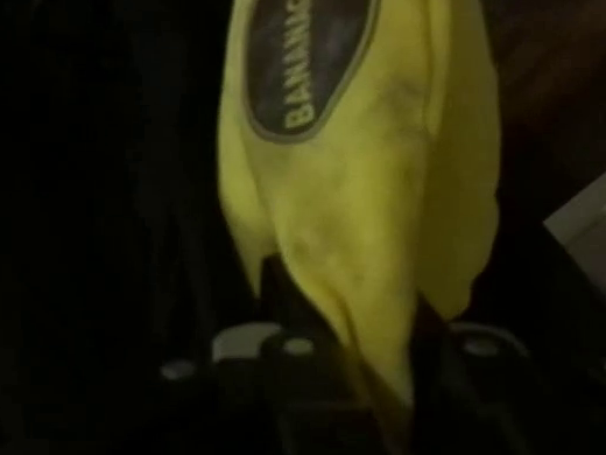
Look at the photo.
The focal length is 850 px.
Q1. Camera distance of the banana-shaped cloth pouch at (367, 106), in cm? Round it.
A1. approx. 16 cm

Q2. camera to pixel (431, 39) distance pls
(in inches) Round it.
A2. approx. 6 in

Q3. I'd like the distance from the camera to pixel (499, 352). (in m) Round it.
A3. approx. 0.13 m

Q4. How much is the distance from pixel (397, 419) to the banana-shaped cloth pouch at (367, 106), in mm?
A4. approx. 55 mm

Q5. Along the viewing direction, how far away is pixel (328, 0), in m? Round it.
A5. approx. 0.17 m

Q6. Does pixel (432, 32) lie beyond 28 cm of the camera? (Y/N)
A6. N

